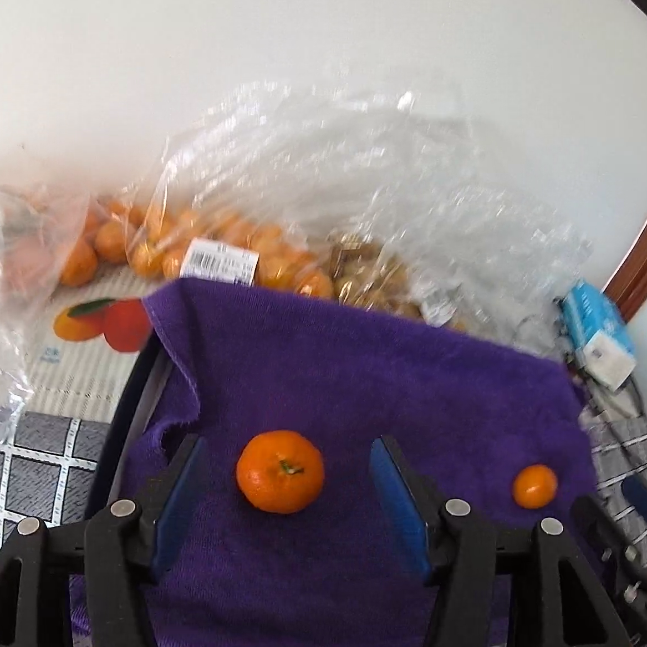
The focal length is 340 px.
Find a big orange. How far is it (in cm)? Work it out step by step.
Location: (278, 468)
Endpoints: (235, 472), (324, 472)
Apparent size = 324 - 235 = 89 px
Real size ≈ 4.2 cm
Distance from the camera = focal length * real size / apparent size = 340 * 4.2 / 89 = 16.0 cm
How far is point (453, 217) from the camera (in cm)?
26.5
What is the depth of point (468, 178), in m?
0.256
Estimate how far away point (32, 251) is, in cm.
18.2
